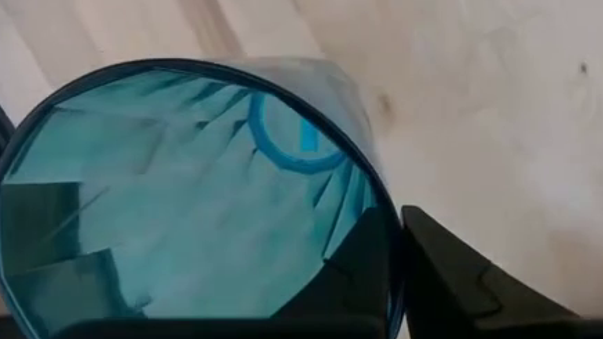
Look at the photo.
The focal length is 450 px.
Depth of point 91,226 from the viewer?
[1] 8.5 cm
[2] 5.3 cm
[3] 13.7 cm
3

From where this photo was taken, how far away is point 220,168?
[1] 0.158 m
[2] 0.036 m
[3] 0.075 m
1

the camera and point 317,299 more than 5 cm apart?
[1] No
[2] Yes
2

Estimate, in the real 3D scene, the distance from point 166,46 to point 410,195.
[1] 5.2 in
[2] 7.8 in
2

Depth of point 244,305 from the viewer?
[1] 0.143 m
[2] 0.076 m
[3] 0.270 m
1

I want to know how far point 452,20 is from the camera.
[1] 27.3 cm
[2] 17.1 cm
1

